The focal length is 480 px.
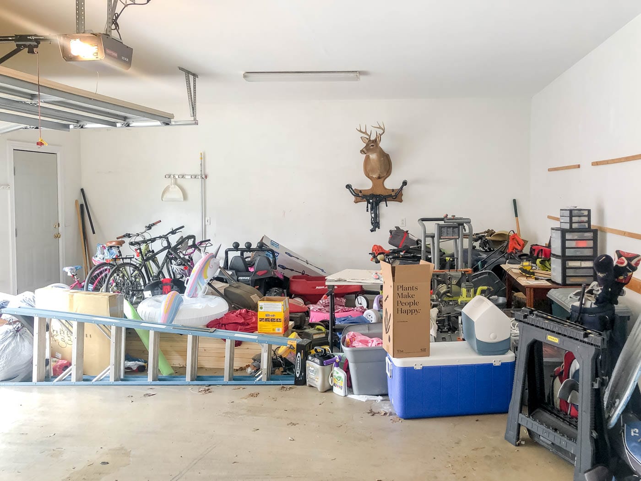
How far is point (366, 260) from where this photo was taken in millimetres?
6891

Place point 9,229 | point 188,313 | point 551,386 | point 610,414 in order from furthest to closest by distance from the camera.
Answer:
1. point 9,229
2. point 188,313
3. point 551,386
4. point 610,414

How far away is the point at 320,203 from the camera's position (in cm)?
687

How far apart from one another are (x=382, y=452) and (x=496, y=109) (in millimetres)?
5265

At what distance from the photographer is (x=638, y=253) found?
3607 millimetres

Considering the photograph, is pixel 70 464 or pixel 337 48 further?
pixel 337 48

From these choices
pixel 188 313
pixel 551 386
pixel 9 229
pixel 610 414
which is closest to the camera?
pixel 610 414

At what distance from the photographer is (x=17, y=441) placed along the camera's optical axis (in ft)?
9.44

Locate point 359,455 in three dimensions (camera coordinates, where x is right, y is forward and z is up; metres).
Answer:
(0.22, 2.71, -1.22)

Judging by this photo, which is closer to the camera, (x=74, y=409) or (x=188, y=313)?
(x=74, y=409)

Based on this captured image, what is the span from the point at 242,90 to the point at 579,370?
4.97 metres

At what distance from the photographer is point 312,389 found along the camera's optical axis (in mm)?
3629

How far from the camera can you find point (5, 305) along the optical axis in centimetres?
396

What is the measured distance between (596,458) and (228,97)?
226 inches

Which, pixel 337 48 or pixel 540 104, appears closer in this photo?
pixel 337 48

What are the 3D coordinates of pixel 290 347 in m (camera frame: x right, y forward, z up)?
(-0.24, 3.85, -0.86)

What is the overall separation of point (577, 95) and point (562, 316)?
2.24 metres

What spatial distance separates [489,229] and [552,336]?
4120 mm

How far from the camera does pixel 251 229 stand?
7.01 meters

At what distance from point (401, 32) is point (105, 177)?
5151 mm

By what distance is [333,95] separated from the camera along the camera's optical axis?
647 centimetres

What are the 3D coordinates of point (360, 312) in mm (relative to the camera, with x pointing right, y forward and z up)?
(406, 4895, -734)

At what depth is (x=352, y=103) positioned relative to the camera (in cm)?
673
